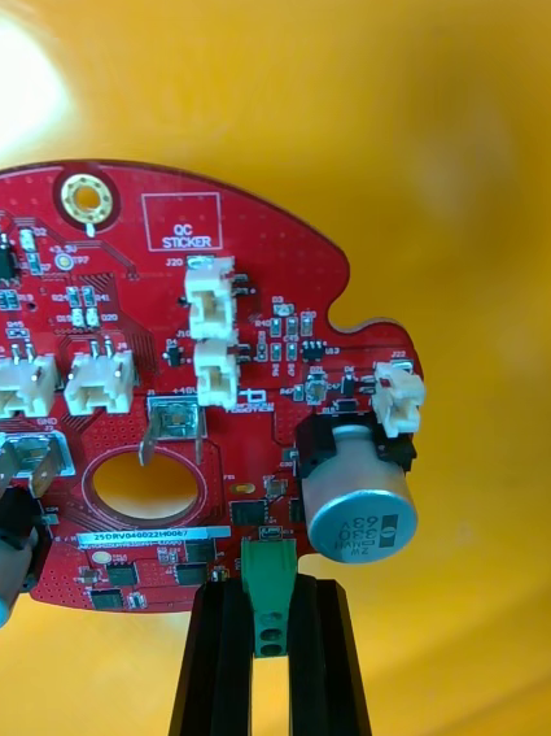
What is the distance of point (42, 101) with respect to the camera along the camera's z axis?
0.086 metres

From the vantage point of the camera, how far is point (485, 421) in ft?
0.400

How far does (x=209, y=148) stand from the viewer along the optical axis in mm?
92

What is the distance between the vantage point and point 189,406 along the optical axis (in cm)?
8.7

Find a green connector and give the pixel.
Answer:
(267,564)

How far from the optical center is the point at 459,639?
0.507 feet

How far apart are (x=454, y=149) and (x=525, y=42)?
2.1 centimetres

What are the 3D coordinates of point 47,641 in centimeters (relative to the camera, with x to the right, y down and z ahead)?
(-6.1, 7.3, 13.6)

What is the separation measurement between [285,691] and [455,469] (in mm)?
88

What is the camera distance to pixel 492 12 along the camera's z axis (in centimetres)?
8.7

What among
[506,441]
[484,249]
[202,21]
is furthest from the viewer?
[506,441]

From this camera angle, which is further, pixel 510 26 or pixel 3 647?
pixel 3 647

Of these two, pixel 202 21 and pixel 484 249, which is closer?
pixel 202 21

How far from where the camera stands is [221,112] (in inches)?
3.51

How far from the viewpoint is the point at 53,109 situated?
8.7cm

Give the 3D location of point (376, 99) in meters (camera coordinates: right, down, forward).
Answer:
(0.018, -0.048, 0.090)

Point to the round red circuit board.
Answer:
(173,383)

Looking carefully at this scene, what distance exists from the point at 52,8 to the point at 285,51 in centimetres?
3.9

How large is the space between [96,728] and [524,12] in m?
0.206
